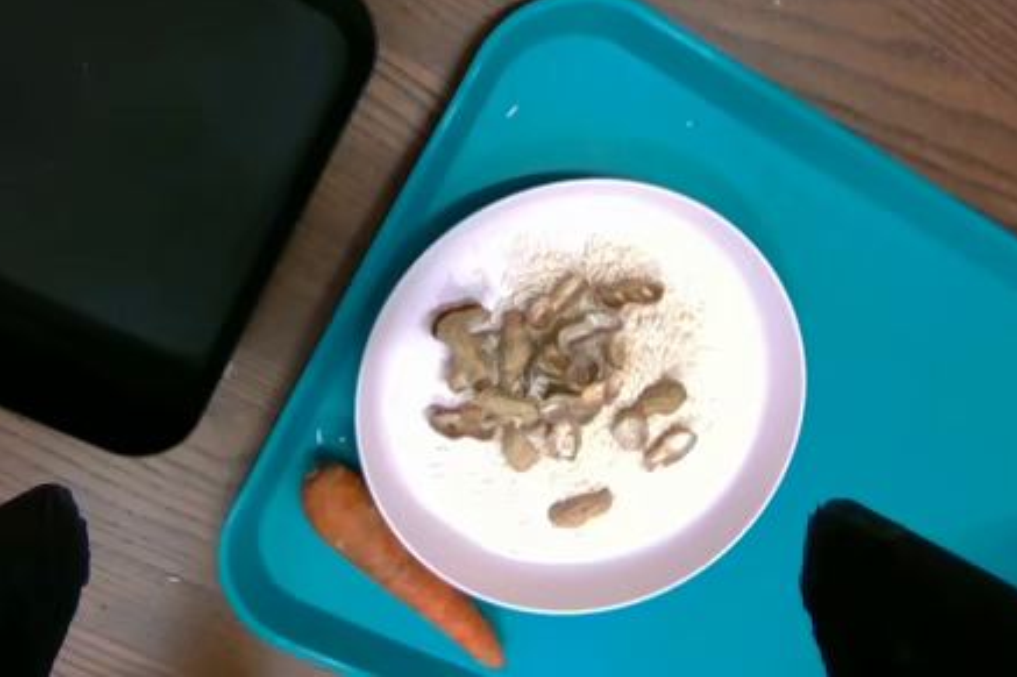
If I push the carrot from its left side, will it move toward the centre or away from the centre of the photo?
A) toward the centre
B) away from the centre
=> A
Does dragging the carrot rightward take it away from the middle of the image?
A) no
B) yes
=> A
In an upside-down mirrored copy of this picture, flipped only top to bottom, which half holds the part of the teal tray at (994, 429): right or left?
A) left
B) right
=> B
